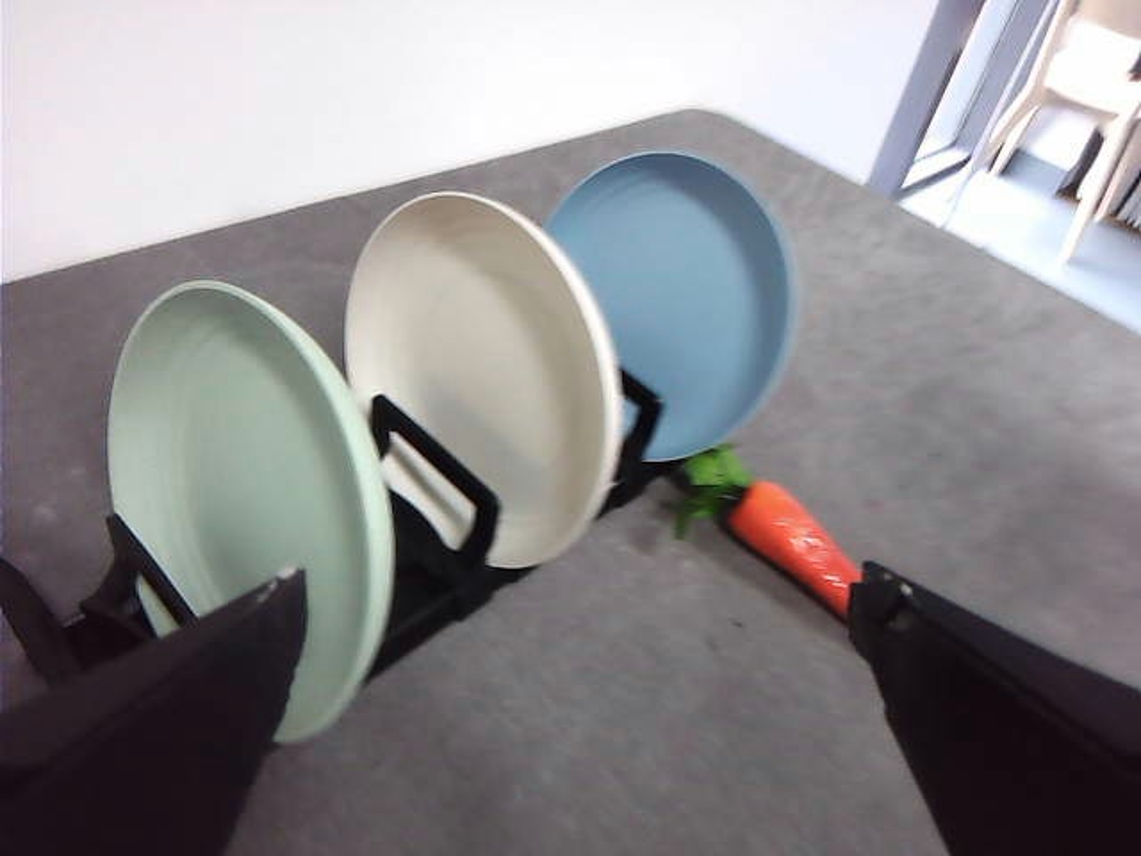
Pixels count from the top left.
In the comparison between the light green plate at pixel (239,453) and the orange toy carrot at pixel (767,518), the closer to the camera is the light green plate.
